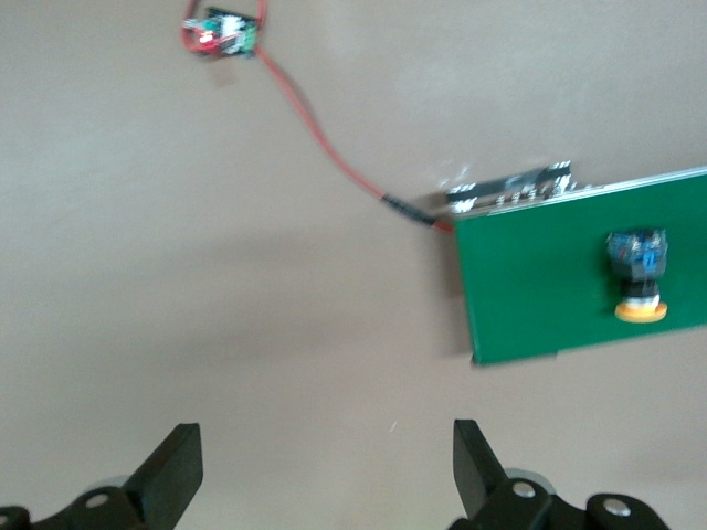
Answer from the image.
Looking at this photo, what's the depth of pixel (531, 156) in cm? 43.5
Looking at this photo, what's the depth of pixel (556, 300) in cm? 40.3
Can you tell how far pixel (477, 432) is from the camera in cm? 13.8
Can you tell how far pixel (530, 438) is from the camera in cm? 52.3
